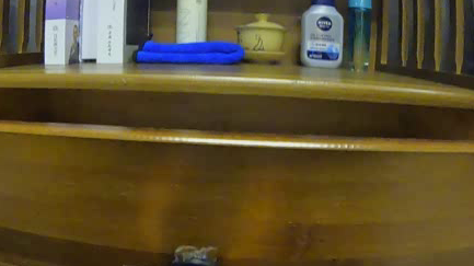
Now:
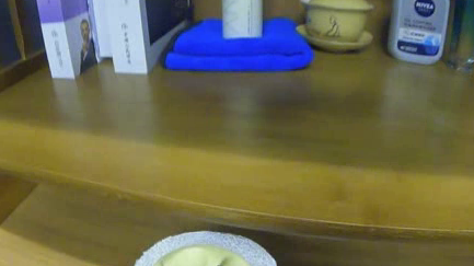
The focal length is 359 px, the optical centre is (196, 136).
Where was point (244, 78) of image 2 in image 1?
[195, 67]
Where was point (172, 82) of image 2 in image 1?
[141, 69]
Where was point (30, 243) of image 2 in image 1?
hidden
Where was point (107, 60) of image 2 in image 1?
[88, 58]
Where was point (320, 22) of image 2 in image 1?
[248, 39]
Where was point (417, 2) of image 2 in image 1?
[319, 21]
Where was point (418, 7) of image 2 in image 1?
[320, 24]
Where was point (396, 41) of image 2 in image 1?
[306, 51]
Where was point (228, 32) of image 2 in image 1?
[181, 42]
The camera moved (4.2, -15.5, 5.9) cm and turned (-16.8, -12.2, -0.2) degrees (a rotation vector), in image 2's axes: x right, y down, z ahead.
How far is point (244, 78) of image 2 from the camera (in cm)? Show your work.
Match in image 1: (195, 67)
Lens distortion: too large to triangulate
Depth by eye ≈ 30.2 cm
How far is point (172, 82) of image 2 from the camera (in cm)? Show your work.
Match in image 1: (141, 69)
Lens distortion: too large to triangulate
Depth by eye ≈ 30.0 cm
